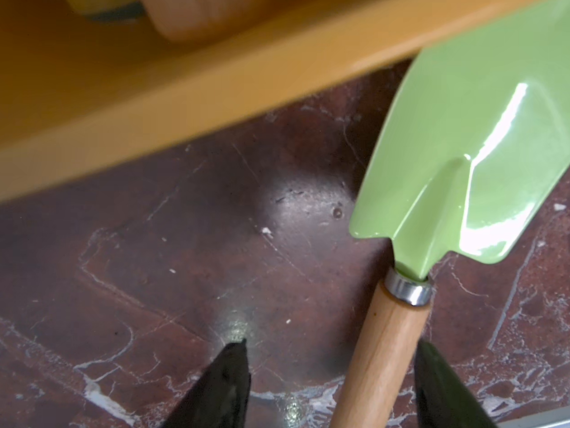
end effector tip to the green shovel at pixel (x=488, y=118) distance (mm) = 89
